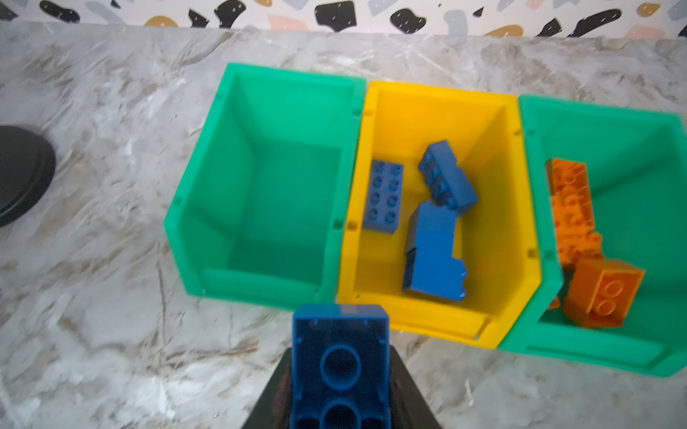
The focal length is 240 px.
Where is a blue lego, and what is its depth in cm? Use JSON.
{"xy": [454, 194], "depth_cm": 21.0}
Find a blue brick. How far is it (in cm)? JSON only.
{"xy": [383, 206], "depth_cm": 22.1}
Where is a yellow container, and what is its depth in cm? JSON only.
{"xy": [413, 117], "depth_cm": 21.2}
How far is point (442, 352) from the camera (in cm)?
20.5
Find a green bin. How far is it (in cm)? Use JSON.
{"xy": [256, 218], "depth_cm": 24.2}
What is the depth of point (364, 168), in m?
0.17
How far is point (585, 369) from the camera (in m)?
0.20
